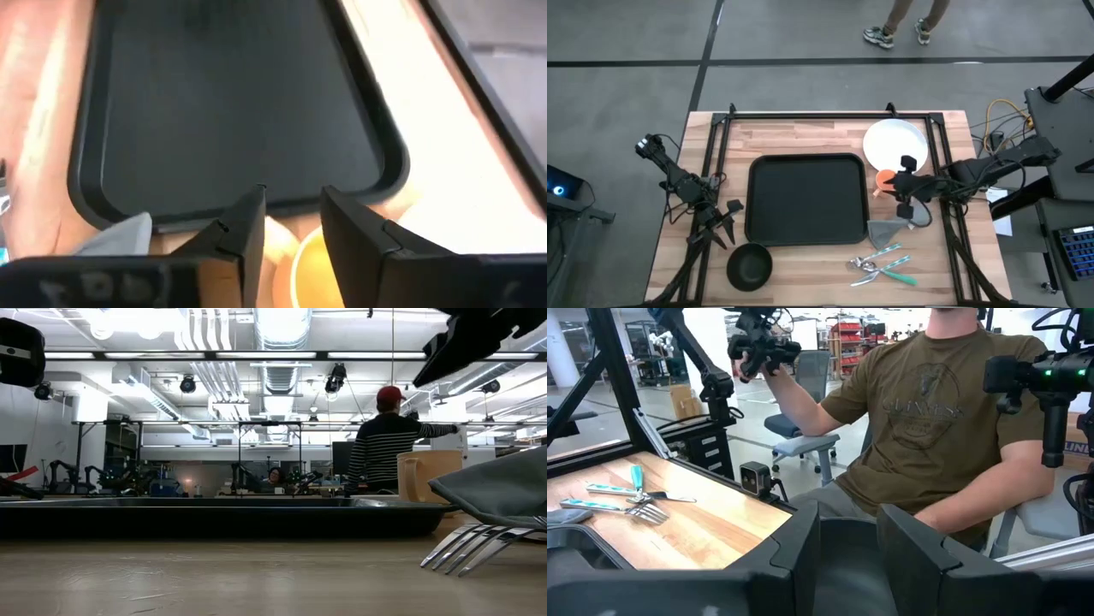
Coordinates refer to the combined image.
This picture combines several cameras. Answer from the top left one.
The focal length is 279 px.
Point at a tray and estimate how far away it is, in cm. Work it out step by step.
Pixel: (239, 103)
Endpoints: (78, 115), (389, 115)
Size in pixels = 389 - 78 = 311 px
True size ≈ 35.6 cm
Depth = focal length * true size / size in pixels = 279 * 35.6 / 311 = 31.9 cm
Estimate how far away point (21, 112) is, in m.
0.29
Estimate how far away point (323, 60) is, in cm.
39.5
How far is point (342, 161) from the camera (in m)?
0.33
